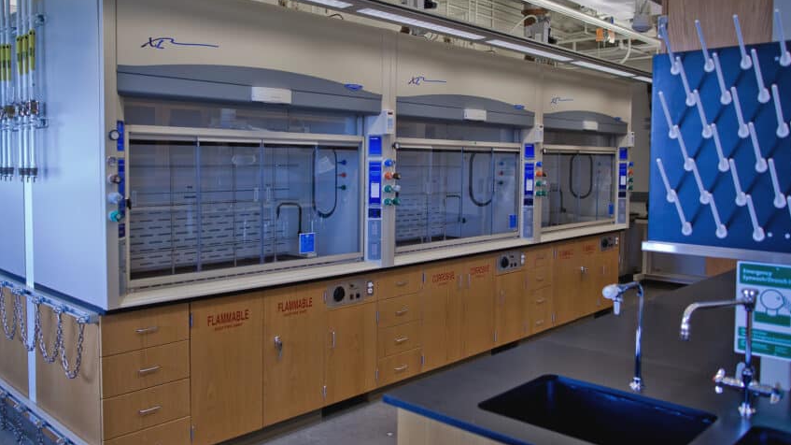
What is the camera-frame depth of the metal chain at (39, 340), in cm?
343.2
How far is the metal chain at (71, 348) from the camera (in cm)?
314.0
